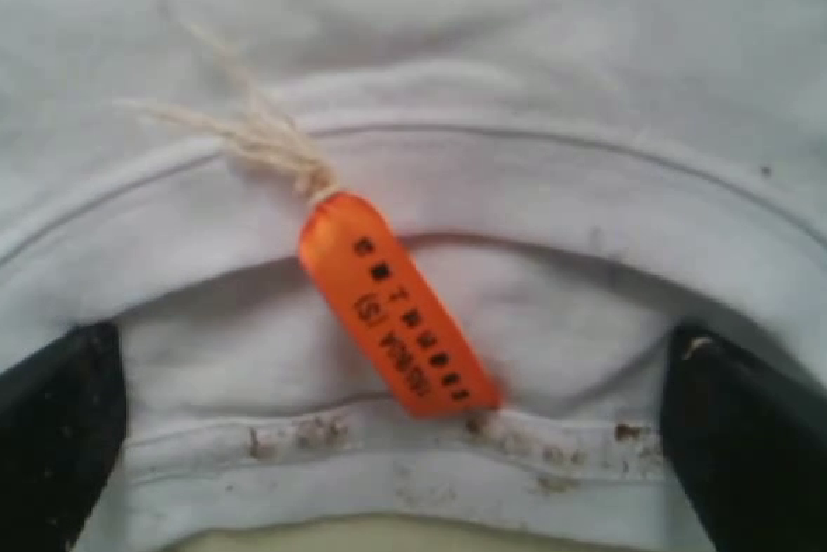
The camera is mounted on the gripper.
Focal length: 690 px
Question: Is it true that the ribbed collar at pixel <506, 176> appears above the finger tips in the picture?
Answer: Yes.

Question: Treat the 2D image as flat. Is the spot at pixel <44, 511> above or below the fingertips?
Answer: The spot at pixel <44, 511> appears below the fingertips in the 2D image.

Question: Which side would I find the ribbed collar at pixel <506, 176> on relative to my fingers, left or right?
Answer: Right, as far as I can tell.

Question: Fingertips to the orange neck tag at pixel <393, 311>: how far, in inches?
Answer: 1.0 inches.

